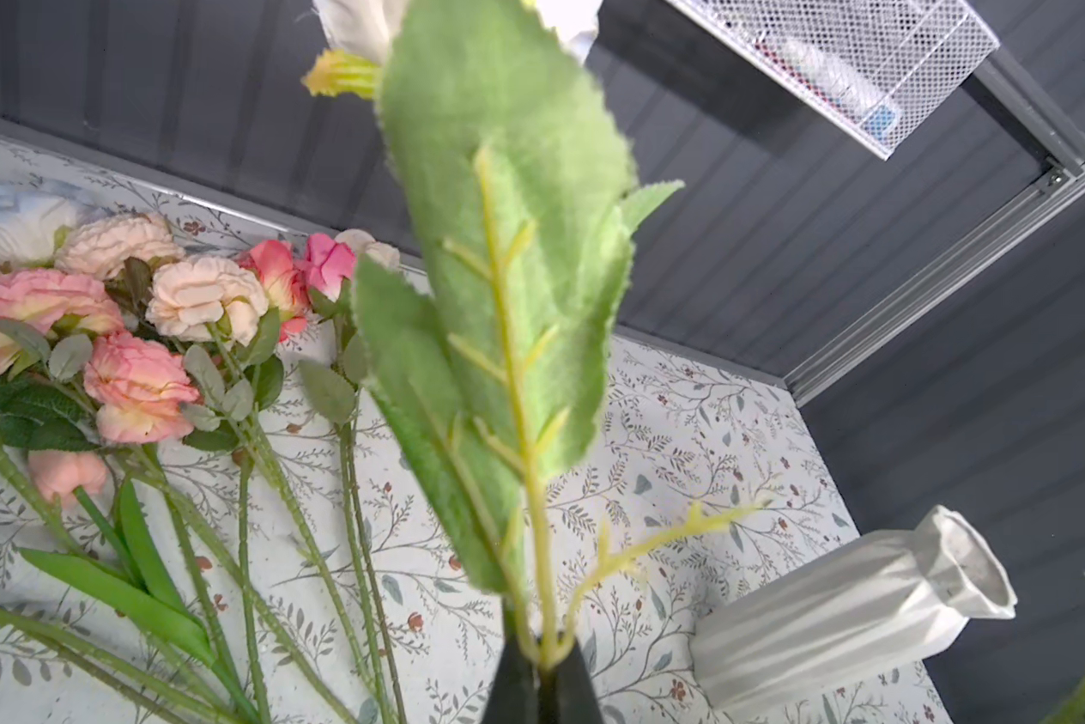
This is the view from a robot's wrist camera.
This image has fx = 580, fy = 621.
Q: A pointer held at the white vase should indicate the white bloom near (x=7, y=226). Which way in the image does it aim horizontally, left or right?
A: left
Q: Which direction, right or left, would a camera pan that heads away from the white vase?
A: left
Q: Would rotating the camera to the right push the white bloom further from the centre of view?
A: yes
